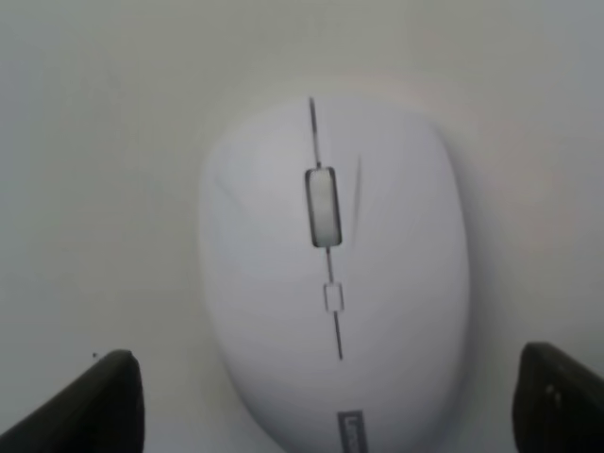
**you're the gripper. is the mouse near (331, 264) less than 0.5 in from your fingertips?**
no

